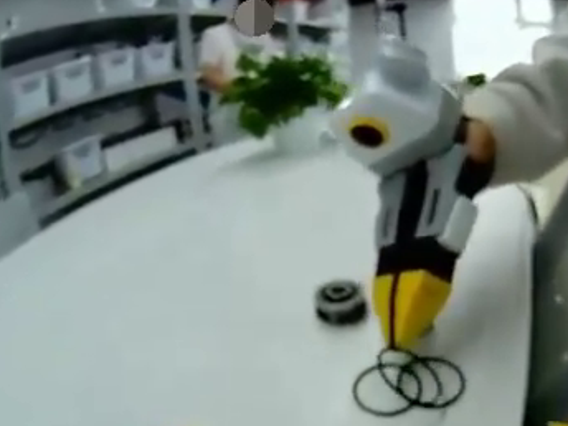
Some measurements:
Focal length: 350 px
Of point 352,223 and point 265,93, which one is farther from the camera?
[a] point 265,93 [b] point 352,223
a

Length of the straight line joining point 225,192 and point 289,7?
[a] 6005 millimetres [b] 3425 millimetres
b

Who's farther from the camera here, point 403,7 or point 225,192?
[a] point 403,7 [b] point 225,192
a

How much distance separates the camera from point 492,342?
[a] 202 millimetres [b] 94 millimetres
a

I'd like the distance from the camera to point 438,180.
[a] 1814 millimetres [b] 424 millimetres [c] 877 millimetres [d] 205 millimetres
d

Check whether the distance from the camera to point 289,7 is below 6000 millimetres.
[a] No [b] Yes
b

